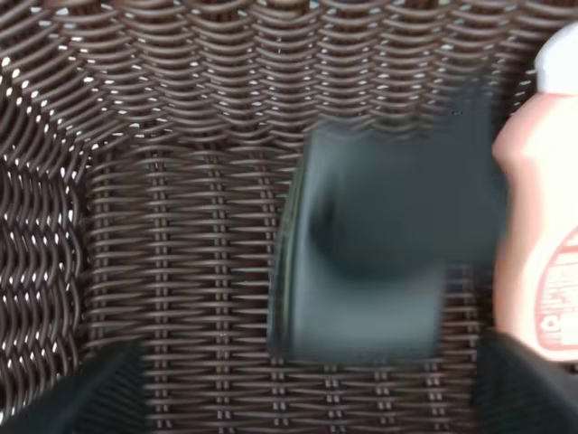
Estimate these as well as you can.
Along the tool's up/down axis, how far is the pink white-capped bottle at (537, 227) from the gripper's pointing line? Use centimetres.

up: 0.8 cm

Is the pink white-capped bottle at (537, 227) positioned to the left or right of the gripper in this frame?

right

